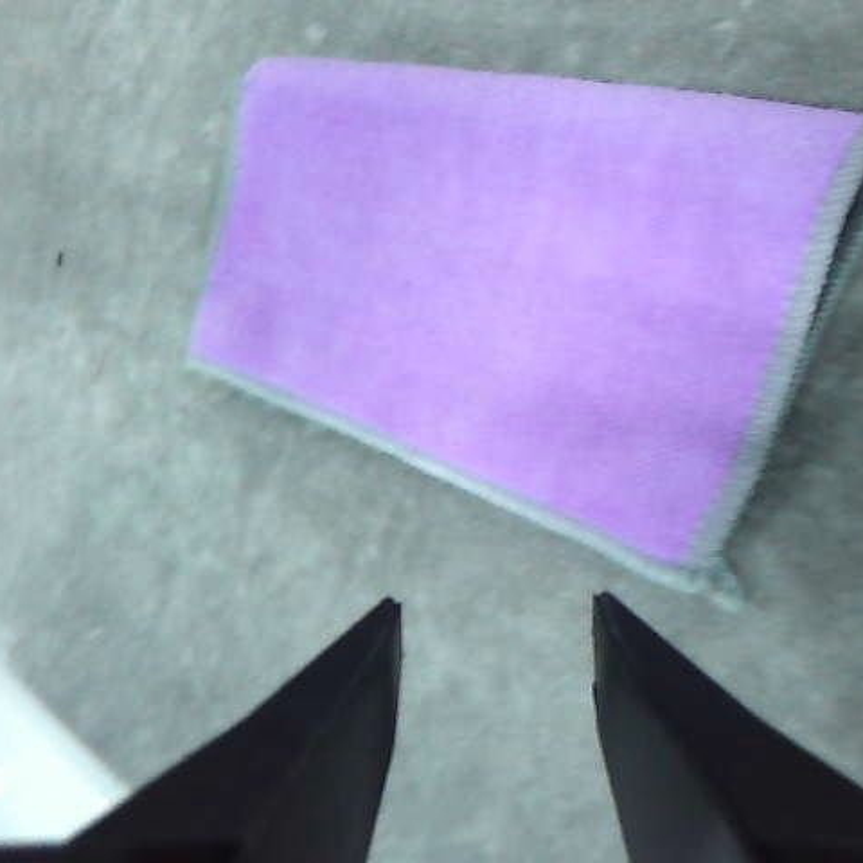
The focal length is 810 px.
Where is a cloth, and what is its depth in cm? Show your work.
Position in the image: (533, 290)
Edges: (439, 478), (584, 81)
Size in the image = √((584 - 439)² + (478 - 81)²) = 423 px
Physical size ≈ 12.5 cm
Depth = focal length · physical size / size in the image = 810 · 12.5 / 423 = 23.9 cm
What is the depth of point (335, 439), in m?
0.287
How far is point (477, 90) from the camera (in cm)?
25.5
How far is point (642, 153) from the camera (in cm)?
22.1
